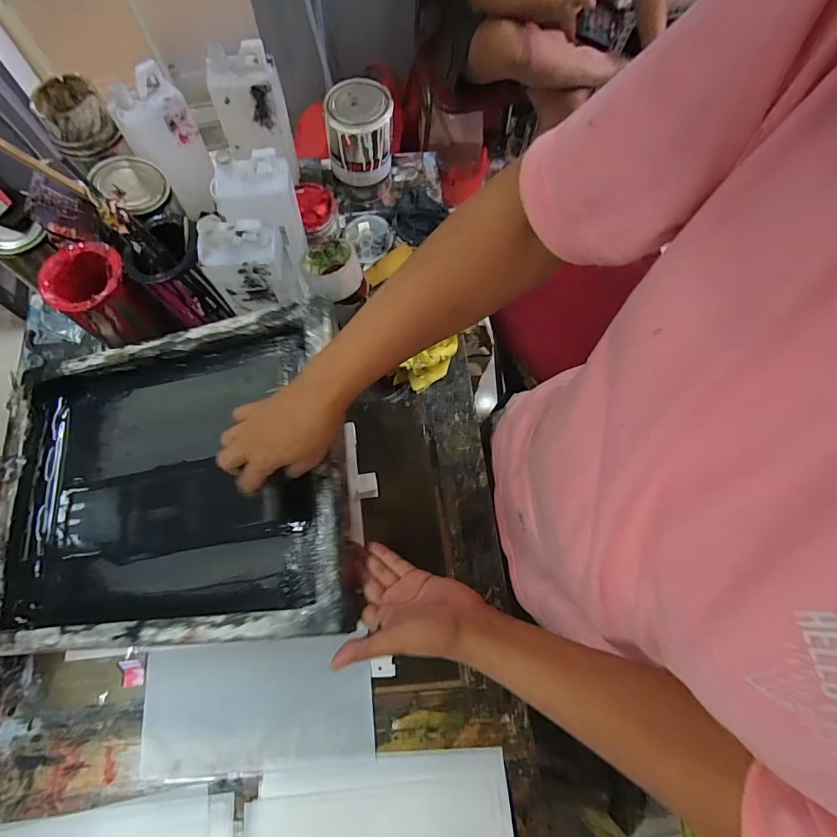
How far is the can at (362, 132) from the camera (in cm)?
69.0
